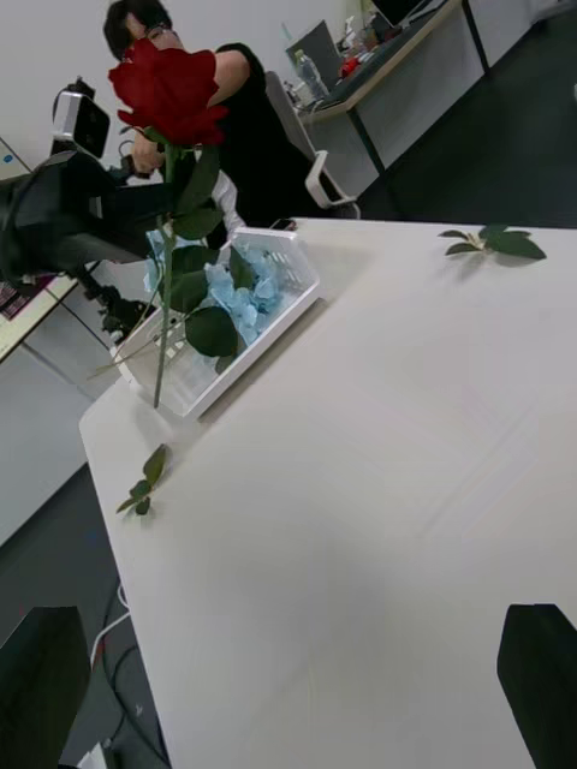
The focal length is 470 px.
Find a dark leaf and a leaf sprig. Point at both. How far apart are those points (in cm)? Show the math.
Dark leaf: at (215, 332), depth ≈ 82.1 cm
Leaf sprig: at (499, 238), depth ≈ 64.0 cm
Offset across the image ≈ 42.5 cm
Depth offset = 82.1 - 64.0 = 18.1 cm
Total distance = √(offset across the image² + depth offset²) = √(42.5² + 18.1²) = 46.2 cm
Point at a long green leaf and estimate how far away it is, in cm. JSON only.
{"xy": [197, 225], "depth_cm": 41.7}
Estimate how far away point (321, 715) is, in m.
0.383
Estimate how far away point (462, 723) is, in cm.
32.6
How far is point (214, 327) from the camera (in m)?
0.819
